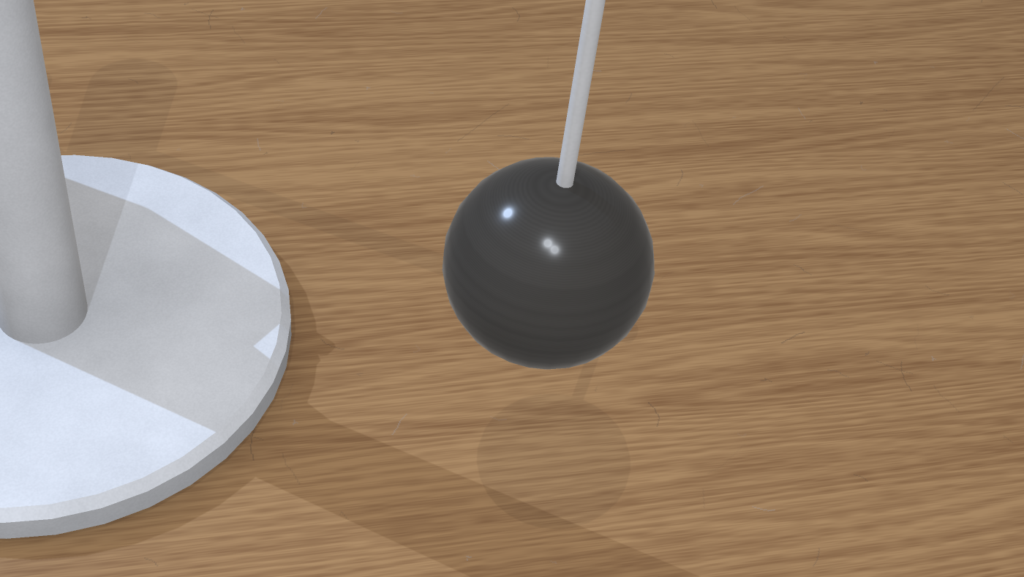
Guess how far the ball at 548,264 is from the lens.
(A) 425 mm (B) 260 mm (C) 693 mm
(B)
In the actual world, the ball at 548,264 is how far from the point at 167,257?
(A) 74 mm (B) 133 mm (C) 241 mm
(C)
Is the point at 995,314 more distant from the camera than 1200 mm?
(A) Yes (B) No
(B)
